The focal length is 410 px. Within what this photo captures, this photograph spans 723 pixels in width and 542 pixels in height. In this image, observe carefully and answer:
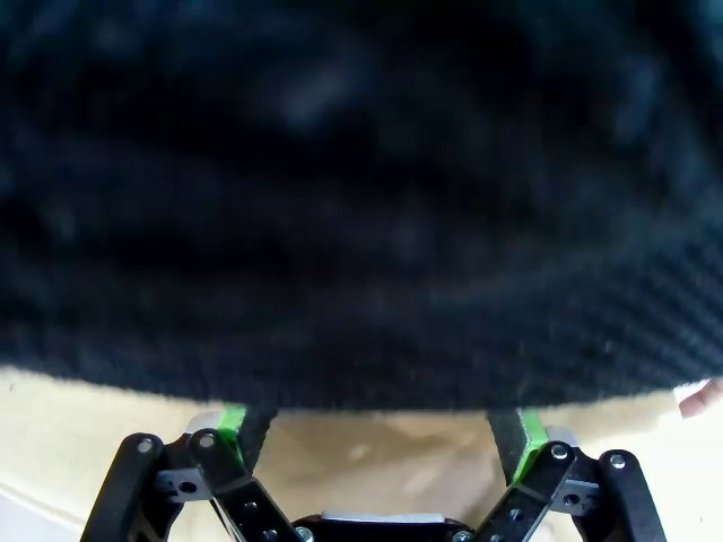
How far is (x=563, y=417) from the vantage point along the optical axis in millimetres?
248

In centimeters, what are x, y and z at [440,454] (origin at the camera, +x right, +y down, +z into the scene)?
(4.8, 11.0, 23.5)

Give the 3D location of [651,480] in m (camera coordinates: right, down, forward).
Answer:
(0.202, 0.142, 0.209)

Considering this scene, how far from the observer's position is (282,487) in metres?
0.220

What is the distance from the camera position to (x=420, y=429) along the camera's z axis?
9.68 inches

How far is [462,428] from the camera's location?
0.804 ft

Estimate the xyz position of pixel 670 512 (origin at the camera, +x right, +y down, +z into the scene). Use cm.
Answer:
(21.3, 16.3, 19.0)

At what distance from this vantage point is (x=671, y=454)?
22.0 centimetres

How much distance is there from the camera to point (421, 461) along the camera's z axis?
0.760ft

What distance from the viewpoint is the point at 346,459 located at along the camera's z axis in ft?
0.767

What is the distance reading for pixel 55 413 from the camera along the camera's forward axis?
251 mm

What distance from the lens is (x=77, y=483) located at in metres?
0.215

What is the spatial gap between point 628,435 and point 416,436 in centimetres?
15.8
